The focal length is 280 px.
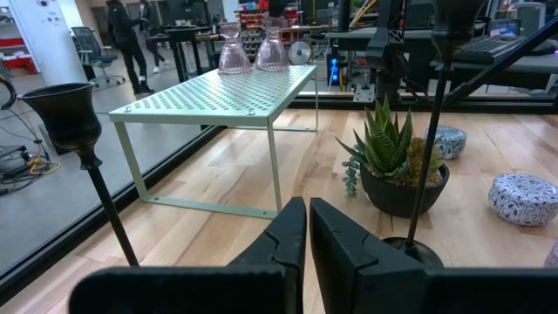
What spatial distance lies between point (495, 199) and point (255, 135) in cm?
43.1

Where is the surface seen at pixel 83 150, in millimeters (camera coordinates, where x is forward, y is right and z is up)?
(157, -111, 5)

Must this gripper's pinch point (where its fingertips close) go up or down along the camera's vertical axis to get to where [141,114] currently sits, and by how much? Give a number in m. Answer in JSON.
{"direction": "up", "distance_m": 0.075}

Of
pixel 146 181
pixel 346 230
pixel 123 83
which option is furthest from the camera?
pixel 123 83

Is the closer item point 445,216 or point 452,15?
point 452,15

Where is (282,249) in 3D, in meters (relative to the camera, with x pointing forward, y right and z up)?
(0.065, 0.000, -0.021)

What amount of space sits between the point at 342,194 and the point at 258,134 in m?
0.27

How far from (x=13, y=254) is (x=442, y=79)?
1.92m

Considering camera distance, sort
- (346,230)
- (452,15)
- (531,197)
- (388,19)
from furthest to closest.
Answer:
(388,19), (531,197), (452,15), (346,230)

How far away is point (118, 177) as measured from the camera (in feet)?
6.15

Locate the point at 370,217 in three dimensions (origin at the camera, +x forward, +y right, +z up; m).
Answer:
(0.360, 0.114, -0.074)

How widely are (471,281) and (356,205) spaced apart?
1.184 feet

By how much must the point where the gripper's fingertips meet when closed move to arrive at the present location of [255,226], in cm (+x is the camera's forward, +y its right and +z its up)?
(24.4, -4.2, -6.5)

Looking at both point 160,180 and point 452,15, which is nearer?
point 452,15

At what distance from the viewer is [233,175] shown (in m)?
0.47

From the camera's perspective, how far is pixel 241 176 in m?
0.47

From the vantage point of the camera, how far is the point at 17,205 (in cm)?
172.9

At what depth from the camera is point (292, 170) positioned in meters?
0.48

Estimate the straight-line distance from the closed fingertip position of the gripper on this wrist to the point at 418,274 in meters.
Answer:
0.07

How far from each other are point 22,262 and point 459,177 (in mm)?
572

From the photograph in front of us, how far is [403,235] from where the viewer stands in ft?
1.07

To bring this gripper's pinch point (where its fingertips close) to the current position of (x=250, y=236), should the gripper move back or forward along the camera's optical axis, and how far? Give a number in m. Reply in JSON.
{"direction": "forward", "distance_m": 0.229}

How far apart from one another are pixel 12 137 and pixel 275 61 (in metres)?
3.11

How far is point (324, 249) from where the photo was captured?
0.08 m

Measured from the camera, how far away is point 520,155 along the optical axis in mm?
474

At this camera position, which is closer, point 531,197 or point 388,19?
point 531,197

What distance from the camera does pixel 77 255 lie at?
1.076 feet
